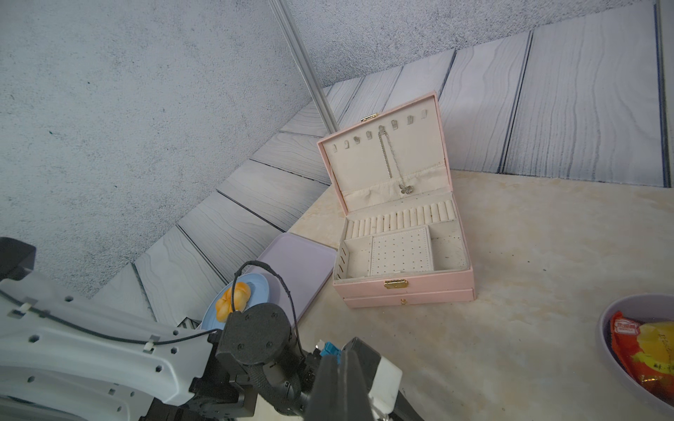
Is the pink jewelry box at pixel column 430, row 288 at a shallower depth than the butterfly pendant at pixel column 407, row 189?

yes

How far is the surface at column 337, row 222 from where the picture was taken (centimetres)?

65.5 centimetres or so.

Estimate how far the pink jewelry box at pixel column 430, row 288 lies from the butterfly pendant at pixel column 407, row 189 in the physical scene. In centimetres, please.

Around 19.1 centimetres.

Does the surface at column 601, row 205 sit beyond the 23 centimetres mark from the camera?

yes

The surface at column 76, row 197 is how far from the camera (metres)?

Estimated at 0.548 metres.

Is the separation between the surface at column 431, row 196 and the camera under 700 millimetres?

yes

